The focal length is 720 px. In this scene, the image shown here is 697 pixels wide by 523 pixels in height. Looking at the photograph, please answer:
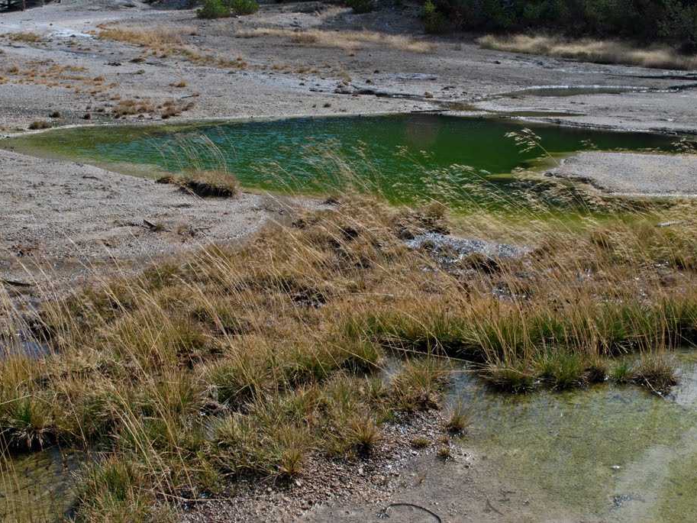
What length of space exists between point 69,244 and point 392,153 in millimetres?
9413

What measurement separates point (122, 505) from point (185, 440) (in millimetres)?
816

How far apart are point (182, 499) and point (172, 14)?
56301 millimetres

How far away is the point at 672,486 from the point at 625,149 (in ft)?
46.0

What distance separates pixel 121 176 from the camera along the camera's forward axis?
14.8 meters

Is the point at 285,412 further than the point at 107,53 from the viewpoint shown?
No

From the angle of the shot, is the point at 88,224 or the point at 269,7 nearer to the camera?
the point at 88,224

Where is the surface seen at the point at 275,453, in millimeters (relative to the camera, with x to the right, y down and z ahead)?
(-524, 1391, 5208)

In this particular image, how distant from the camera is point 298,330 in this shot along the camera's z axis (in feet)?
24.1

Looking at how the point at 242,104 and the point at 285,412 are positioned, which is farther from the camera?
the point at 242,104

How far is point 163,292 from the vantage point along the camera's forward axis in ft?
27.8

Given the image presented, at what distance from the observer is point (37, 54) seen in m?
33.6

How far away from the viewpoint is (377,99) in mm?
27279

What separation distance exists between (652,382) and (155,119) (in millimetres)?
19324

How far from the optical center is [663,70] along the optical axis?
3836 centimetres

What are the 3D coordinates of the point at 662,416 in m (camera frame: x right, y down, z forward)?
(2.65, 1.31, 6.01)

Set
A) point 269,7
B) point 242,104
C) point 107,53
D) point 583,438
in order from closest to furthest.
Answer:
point 583,438 → point 242,104 → point 107,53 → point 269,7

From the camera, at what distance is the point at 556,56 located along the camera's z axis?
4193cm

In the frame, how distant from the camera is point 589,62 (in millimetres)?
40429

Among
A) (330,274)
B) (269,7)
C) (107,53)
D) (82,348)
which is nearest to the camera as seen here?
(82,348)

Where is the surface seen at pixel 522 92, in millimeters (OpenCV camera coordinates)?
(7584, -7350, 31138)

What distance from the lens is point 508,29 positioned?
4778 centimetres

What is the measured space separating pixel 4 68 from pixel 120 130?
1153 centimetres
